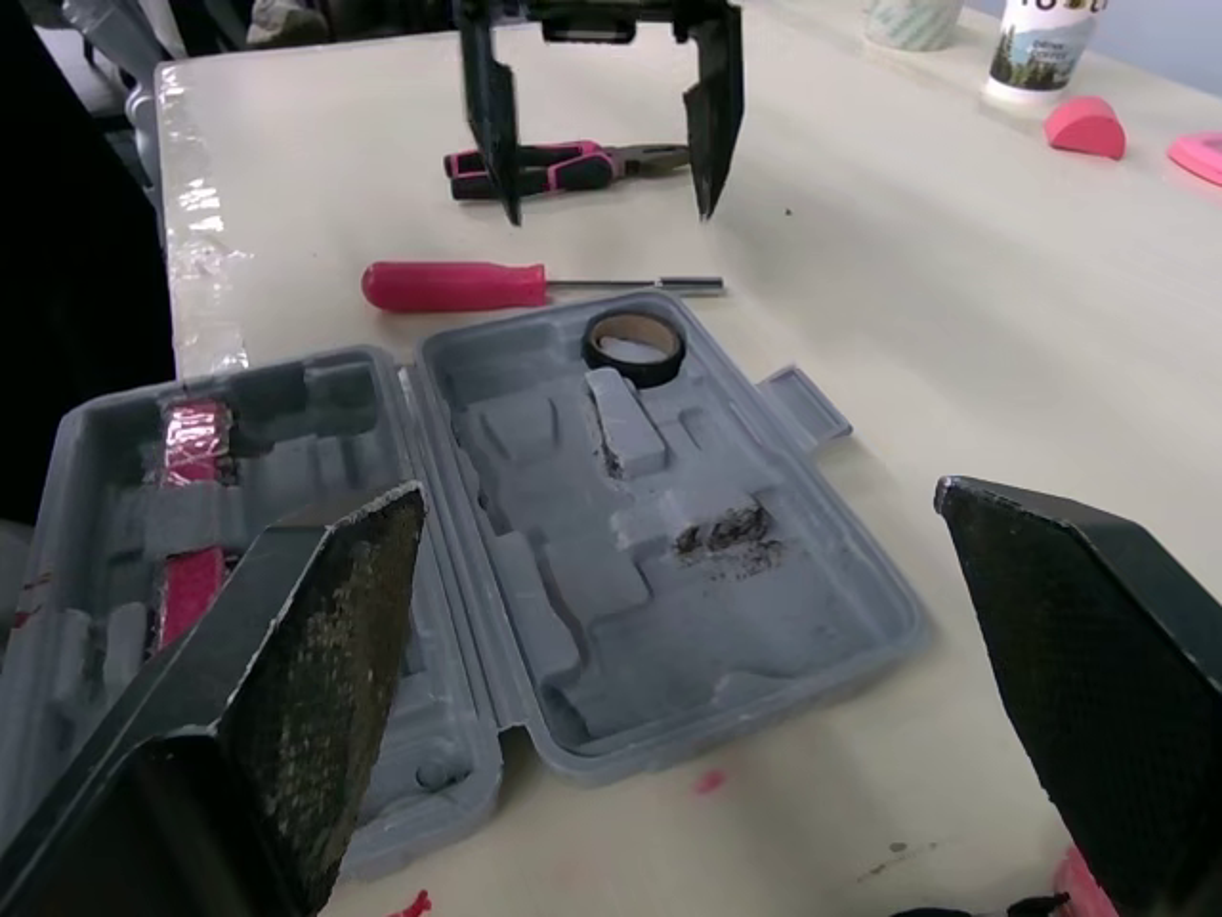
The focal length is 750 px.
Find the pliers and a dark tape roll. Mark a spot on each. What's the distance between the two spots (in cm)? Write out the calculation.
Pliers: pixel (583, 163), depth ≈ 44.2 cm
Dark tape roll: pixel (631, 325), depth ≈ 33.1 cm
Gap in the image plane ≈ 12.0 cm
Depth gap = 44.2 - 33.1 = 11.1 cm
Distance = sqrt(gap in the image plane^2 + depth gap^2) = sqrt(12.0^2 + 11.1^2) = 16.3 cm
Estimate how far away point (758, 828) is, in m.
0.200
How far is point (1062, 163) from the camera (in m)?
0.512
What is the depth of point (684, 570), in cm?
25.4
